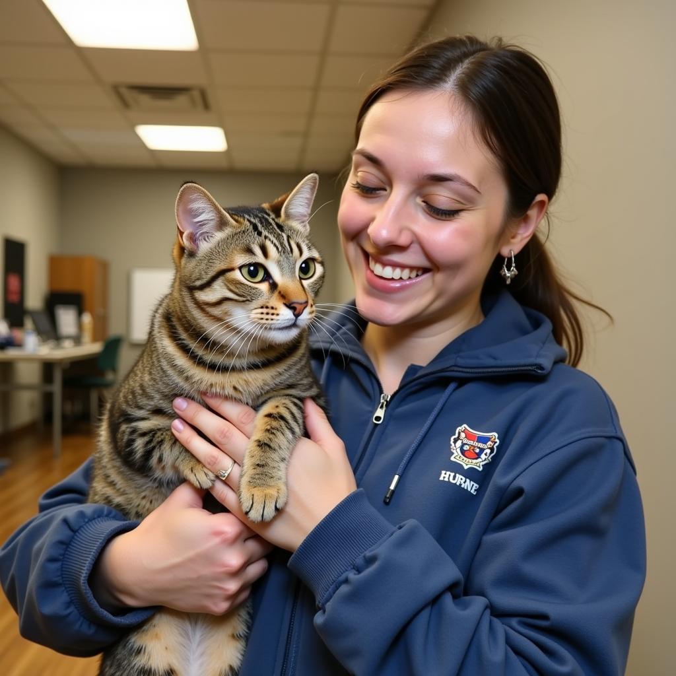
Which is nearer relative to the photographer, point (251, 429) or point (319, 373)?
point (251, 429)

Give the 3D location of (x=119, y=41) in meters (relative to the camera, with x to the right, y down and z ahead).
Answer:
(-1.49, -2.02, 4.00)

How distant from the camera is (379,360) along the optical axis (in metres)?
1.18

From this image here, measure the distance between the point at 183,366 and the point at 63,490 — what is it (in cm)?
37

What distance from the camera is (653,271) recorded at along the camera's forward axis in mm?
1500

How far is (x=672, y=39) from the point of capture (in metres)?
1.42

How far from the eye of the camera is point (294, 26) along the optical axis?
148 inches

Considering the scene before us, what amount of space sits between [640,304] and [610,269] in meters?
0.23

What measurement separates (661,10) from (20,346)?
594 centimetres

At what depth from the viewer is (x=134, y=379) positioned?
47.4 inches

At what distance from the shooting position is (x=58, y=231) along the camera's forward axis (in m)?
7.73

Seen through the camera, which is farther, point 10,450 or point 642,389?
point 10,450

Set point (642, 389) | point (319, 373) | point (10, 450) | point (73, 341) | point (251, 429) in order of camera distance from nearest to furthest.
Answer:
point (251, 429), point (319, 373), point (642, 389), point (10, 450), point (73, 341)

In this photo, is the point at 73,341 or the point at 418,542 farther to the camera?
the point at 73,341

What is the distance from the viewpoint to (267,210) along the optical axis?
4.40 ft

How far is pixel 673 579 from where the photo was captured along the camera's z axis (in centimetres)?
135

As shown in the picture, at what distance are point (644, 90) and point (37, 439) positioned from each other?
20.7ft

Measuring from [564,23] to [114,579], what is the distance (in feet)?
7.45

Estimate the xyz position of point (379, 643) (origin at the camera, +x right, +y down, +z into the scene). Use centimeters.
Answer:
(5, 37, 71)

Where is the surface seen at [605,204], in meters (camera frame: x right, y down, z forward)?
(0.82, -0.41, 1.79)

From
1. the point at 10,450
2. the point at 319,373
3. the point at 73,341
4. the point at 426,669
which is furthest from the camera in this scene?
the point at 73,341

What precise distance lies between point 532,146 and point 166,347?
781 mm

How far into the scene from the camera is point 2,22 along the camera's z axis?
3.73m
